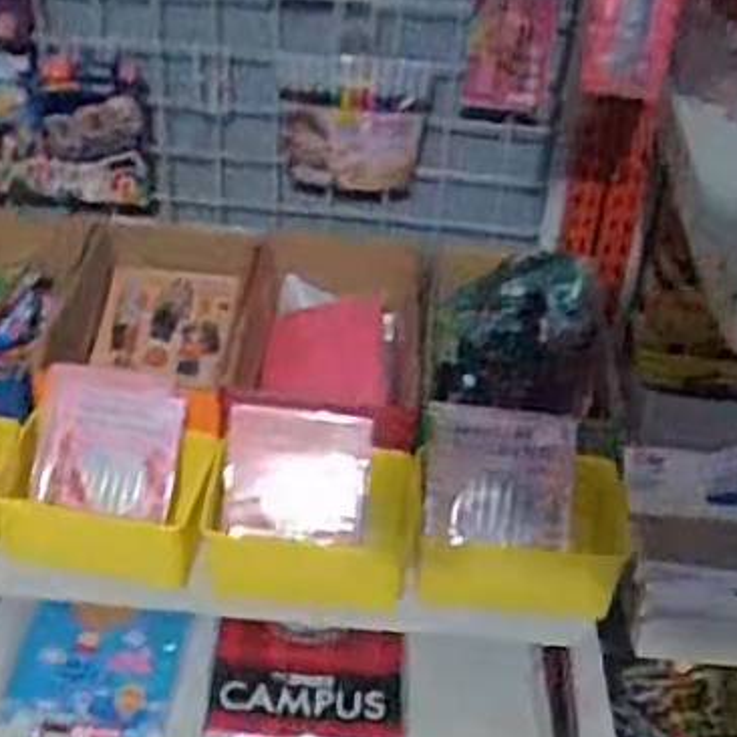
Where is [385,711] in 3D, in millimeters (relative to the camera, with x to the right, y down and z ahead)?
(15, 317, 1072)

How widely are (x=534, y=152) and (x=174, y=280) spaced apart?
0.362 metres

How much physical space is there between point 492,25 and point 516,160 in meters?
0.153

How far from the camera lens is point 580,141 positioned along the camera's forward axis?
1.086m

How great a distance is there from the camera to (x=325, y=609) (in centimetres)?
90.3

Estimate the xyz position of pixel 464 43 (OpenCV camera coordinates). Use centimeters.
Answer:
(8.0, -27.4, 98.0)

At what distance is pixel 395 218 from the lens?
1114 mm

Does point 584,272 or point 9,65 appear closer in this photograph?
point 9,65

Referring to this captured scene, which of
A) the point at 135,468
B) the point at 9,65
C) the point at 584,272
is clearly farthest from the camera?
the point at 584,272

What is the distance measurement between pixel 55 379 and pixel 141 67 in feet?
1.018

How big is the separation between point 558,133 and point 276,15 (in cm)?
28.3

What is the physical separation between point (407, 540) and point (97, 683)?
0.407m

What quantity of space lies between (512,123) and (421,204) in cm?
11.2

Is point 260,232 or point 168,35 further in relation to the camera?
point 260,232

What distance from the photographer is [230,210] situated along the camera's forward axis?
1109mm

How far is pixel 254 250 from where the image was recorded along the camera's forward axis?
1.141m

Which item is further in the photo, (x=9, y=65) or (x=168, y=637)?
(x=168, y=637)

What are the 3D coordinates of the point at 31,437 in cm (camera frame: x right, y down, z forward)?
(-26.7, 5.5, 90.0)

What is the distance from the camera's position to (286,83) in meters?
1.005

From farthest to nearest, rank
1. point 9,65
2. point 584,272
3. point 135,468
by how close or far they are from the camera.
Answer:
point 584,272
point 9,65
point 135,468

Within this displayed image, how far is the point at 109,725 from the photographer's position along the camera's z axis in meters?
1.038

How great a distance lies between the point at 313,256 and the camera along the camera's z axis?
1.111 meters

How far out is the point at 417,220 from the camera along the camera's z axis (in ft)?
3.668
